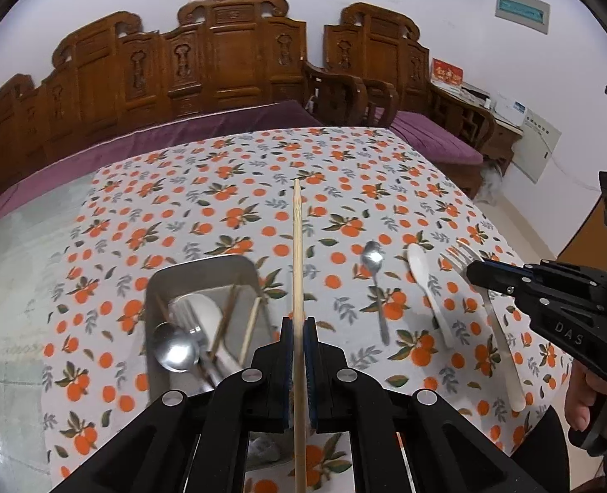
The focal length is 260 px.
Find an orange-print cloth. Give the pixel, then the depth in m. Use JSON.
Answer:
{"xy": [257, 195], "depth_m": 0.428}

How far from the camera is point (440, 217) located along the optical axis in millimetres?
435

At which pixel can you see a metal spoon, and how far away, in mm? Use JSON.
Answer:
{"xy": [376, 282], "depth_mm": 324}

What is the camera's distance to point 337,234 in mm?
377

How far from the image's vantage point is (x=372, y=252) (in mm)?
332

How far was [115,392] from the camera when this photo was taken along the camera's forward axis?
190mm

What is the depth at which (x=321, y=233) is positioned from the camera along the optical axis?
1.229 feet

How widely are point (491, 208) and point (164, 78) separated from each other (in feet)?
6.869

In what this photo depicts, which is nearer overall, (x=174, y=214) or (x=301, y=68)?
(x=174, y=214)

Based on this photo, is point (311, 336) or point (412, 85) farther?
point (412, 85)

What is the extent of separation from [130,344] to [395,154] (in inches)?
26.15

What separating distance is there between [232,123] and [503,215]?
176.2 cm

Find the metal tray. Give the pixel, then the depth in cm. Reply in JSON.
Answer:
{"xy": [199, 270], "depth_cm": 26.4}

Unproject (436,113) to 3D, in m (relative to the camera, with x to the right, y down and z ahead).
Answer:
(0.807, -0.822, 1.252)

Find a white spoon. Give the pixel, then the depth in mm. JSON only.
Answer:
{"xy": [426, 286], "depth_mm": 319}

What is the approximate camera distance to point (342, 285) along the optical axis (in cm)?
31.6

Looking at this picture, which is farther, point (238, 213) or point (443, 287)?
point (238, 213)

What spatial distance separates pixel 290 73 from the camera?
1.058 metres

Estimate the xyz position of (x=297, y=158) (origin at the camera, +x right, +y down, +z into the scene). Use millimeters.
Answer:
(-12, -189, 526)

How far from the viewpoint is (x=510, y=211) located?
1.364 meters

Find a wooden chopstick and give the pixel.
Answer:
(297, 249)

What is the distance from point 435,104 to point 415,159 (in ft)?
3.458
